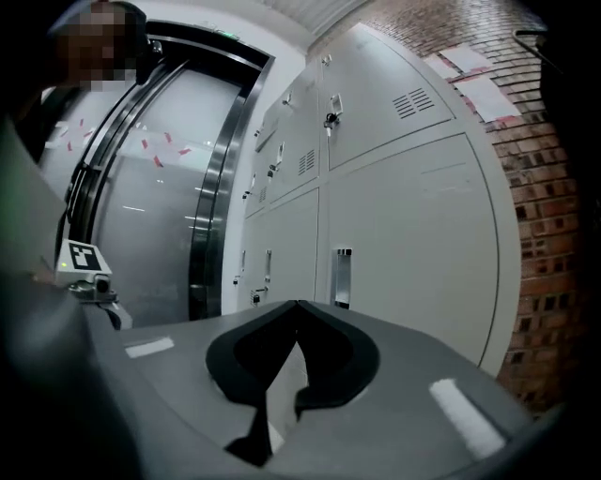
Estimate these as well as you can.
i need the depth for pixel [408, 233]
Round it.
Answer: Roughly 0.18 metres.
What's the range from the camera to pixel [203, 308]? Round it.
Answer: Roughly 0.67 metres from the viewpoint.
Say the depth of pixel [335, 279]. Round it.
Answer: It's 0.27 metres away.
